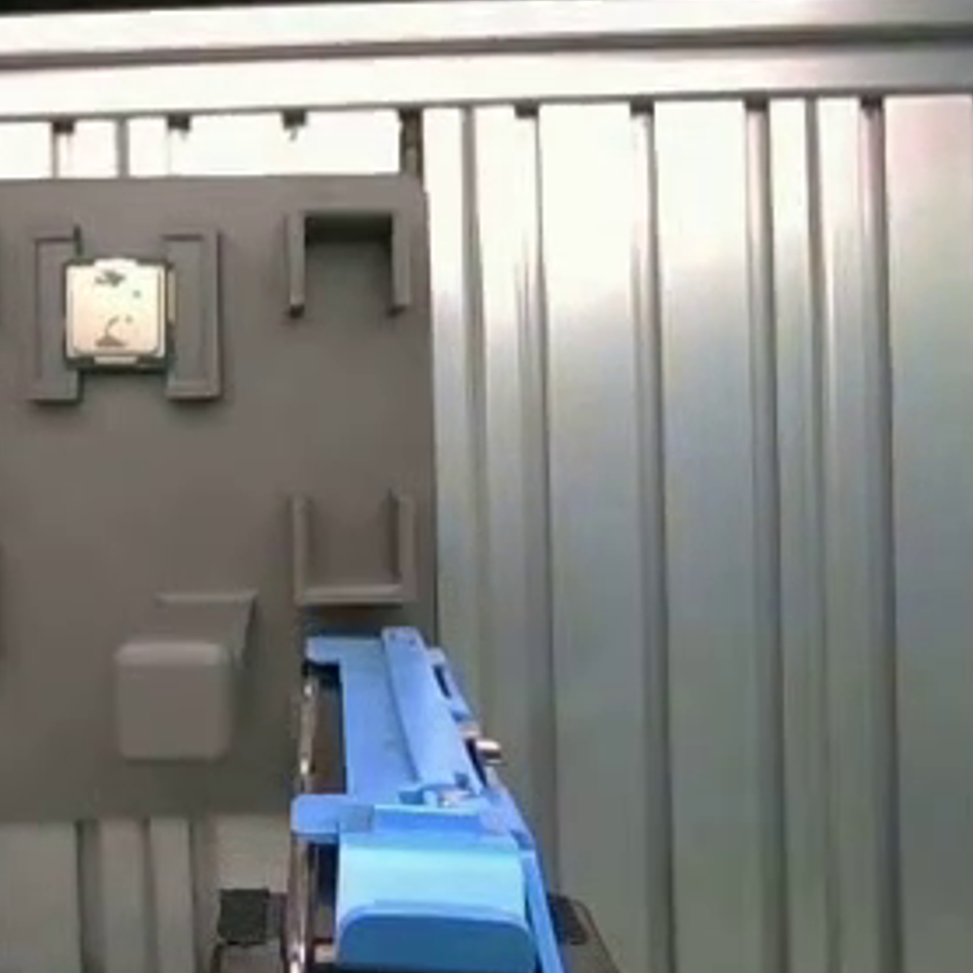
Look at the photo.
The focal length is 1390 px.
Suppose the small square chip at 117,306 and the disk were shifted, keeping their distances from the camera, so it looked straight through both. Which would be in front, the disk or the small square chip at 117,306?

The disk

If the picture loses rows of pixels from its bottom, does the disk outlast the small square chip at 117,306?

No

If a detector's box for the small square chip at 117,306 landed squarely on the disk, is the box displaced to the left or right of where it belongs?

Right

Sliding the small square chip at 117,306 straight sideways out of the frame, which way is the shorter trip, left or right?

Left

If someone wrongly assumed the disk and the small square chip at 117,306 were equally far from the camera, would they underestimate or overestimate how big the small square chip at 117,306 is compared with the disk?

Underestimate

